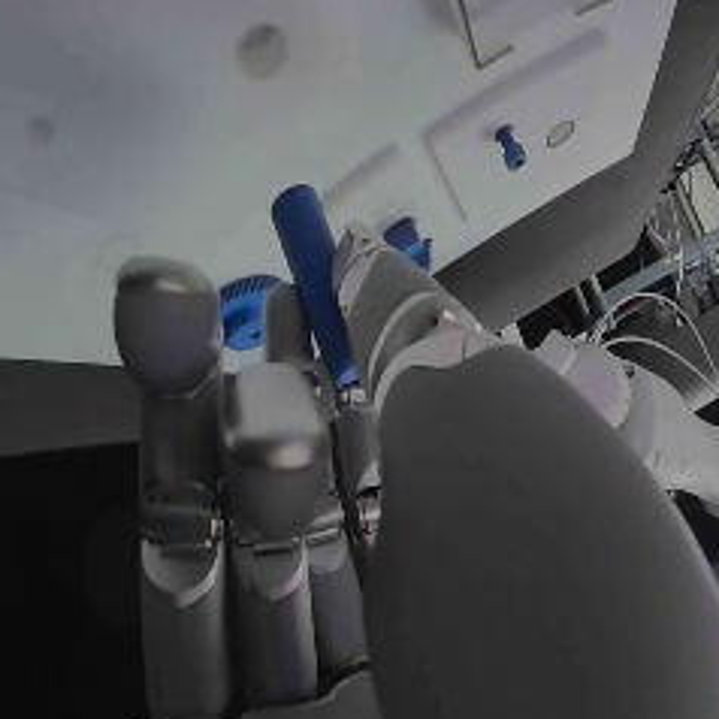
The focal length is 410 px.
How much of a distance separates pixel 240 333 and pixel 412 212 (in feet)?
0.422

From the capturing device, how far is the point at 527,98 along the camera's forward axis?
194 mm

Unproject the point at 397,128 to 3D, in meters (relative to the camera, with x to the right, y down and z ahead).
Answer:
(0.016, -0.095, 0.198)

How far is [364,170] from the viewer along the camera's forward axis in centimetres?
21.6

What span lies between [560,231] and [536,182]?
14.7 cm

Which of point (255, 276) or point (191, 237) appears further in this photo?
point (255, 276)

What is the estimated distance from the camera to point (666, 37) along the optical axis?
6.91 inches

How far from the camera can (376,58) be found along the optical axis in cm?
15.7

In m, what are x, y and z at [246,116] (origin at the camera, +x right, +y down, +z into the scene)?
(-0.048, -0.078, 0.155)

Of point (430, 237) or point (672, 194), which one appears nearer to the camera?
point (430, 237)

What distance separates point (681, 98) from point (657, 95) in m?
0.041

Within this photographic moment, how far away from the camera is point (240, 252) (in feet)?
0.756

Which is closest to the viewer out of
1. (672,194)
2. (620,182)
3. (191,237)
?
(191,237)

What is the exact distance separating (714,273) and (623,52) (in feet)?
4.971

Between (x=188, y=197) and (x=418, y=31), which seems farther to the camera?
(x=188, y=197)

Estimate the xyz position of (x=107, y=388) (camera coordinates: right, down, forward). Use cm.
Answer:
(-18.9, 1.2, 27.9)

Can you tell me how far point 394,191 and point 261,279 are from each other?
0.302 feet

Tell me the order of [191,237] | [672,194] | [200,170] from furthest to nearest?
[672,194], [191,237], [200,170]

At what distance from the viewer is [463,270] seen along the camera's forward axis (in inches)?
15.41

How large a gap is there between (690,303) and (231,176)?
1.610 metres

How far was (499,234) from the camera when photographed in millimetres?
353

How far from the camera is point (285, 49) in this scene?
137mm

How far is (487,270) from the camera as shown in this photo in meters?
0.419
